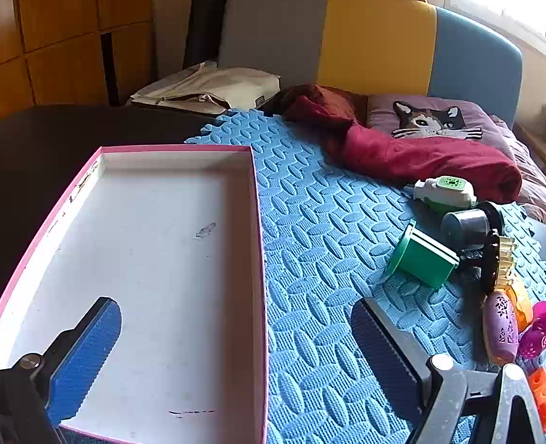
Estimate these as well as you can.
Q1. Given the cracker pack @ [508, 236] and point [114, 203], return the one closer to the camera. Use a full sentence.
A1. I can't see the cracker pack here.

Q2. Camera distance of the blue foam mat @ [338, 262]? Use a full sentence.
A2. Relative to the camera, the blue foam mat @ [338, 262] sits at a depth of 25.4 cm.

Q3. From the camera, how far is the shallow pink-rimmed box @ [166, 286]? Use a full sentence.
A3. The camera depth at the shallow pink-rimmed box @ [166, 286] is 20.9 cm.

